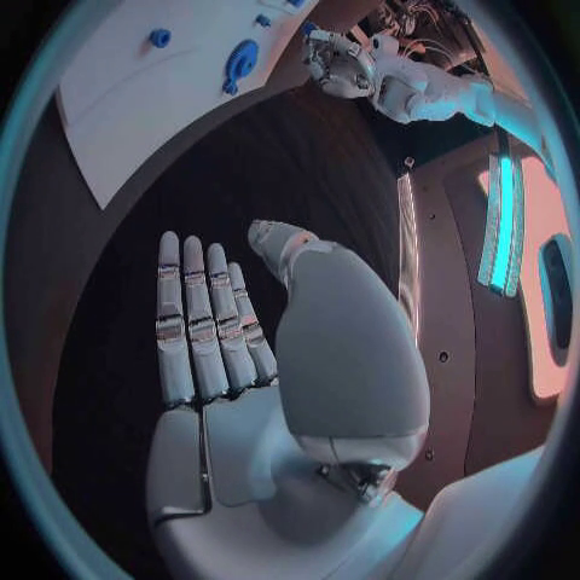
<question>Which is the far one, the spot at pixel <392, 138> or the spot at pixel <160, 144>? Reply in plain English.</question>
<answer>The spot at pixel <392, 138> is the farther one.</answer>
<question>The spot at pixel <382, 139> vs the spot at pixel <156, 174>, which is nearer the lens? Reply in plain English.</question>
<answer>The spot at pixel <156, 174> sits closer.</answer>
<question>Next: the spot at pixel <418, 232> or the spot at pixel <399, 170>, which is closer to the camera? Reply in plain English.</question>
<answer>The spot at pixel <418, 232> is closer to the camera.</answer>
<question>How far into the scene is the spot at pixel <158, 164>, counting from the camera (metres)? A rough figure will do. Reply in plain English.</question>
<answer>The camera is 0.2 m from the spot at pixel <158, 164>.</answer>
